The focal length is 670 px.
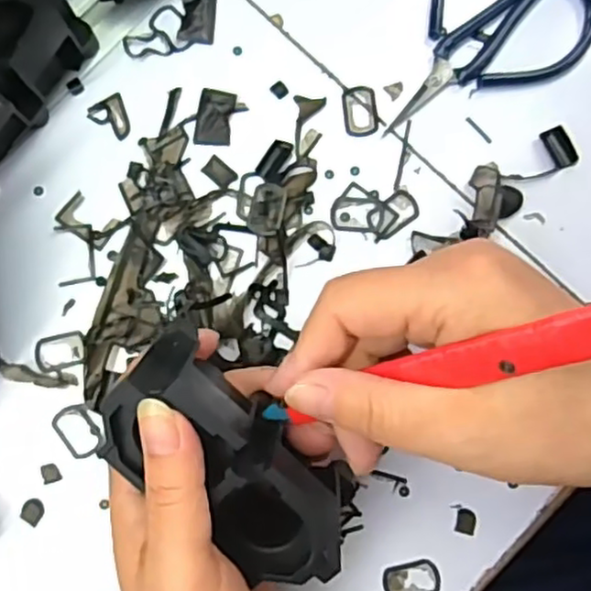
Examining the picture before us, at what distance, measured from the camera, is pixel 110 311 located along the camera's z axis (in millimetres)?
314

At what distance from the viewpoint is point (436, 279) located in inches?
7.95

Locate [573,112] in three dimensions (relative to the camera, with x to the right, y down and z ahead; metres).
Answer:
(0.132, -0.088, 0.326)

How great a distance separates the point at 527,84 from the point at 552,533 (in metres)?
0.231

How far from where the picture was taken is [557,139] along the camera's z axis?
1.061ft

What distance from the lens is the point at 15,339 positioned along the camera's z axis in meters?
0.311

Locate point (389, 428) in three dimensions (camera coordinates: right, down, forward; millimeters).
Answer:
(29, 41, 210)

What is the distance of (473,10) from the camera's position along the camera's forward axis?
1.083 feet

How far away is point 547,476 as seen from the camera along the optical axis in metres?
0.210

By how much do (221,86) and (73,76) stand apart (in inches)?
2.90

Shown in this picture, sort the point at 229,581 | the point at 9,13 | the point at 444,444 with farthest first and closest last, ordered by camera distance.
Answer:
1. the point at 9,13
2. the point at 229,581
3. the point at 444,444

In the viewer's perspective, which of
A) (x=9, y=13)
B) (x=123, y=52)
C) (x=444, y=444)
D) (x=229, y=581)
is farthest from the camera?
(x=123, y=52)

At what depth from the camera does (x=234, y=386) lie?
0.884 ft

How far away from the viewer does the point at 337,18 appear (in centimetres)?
33.2

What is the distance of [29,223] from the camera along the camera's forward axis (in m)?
0.318

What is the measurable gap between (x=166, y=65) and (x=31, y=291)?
0.128 metres

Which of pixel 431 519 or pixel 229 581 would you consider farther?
pixel 431 519

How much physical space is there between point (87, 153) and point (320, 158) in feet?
0.373

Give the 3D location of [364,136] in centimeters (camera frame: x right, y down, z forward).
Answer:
(3.3, -7.8, 32.8)

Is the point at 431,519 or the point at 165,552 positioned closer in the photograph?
the point at 165,552

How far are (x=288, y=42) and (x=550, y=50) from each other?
127mm

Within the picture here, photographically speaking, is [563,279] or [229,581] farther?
[563,279]

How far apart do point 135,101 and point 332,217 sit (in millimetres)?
112
